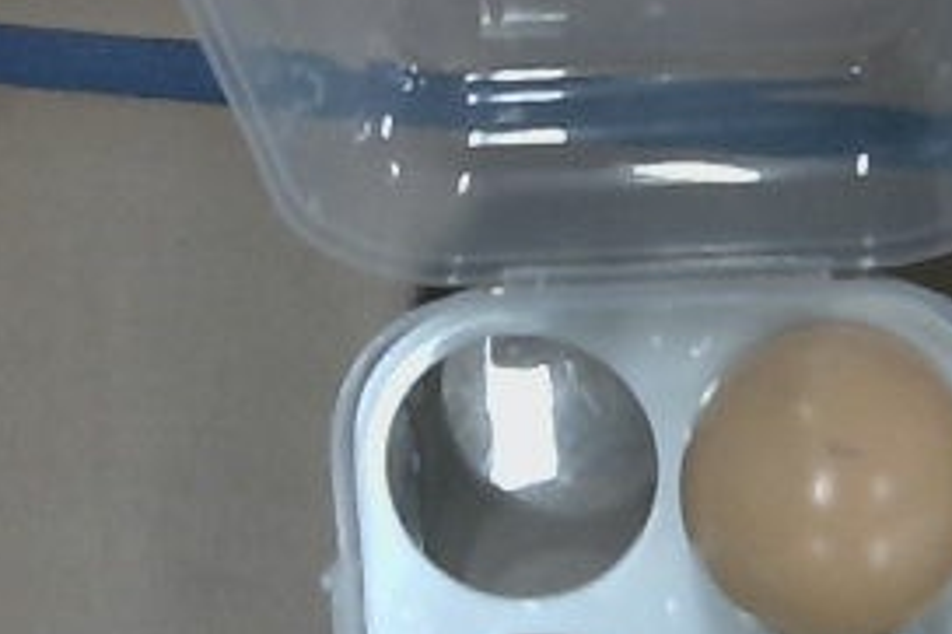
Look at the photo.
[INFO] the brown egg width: 4 centimeters
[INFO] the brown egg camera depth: 21 centimeters
